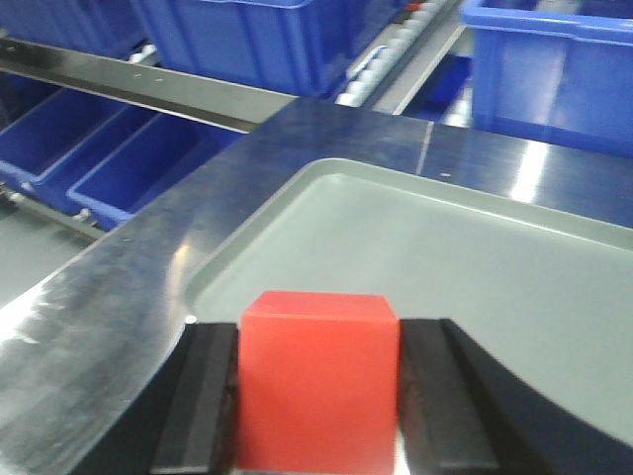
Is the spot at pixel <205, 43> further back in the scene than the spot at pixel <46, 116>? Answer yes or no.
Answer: No
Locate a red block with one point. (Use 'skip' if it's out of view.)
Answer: <318, 357>
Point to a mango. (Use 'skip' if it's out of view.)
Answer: skip
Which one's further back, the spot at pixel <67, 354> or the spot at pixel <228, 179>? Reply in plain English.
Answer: The spot at pixel <228, 179> is further.
